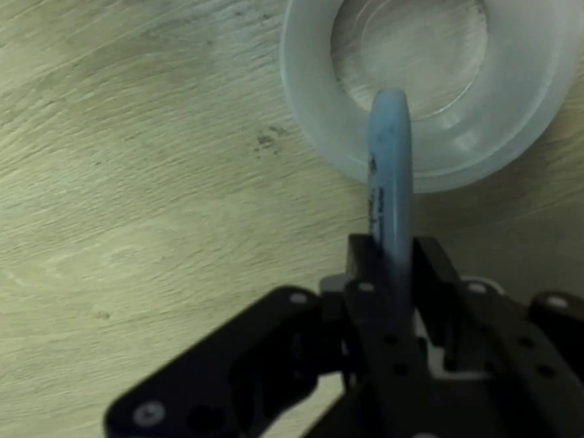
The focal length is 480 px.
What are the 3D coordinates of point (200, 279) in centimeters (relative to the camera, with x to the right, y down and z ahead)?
(-6.4, 4.2, 33.7)

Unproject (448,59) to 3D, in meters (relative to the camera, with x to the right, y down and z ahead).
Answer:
(0.085, -0.087, 0.263)

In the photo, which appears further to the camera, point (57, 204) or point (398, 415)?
point (57, 204)

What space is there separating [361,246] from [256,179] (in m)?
0.156

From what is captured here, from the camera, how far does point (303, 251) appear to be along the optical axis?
319mm

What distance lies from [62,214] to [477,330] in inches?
11.91

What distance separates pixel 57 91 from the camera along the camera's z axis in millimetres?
298

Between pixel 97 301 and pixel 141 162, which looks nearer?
pixel 141 162

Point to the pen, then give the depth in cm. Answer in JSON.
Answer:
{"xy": [389, 150], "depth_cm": 16.1}

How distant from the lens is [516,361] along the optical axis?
90 millimetres

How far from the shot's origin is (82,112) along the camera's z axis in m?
0.301

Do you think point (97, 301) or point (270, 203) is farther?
point (97, 301)

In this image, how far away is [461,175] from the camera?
0.702ft

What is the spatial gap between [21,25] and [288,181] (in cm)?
18.1

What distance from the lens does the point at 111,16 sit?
0.906 feet

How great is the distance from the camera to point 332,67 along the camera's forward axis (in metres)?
0.272

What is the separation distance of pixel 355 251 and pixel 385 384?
77mm

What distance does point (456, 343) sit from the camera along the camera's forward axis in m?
0.125
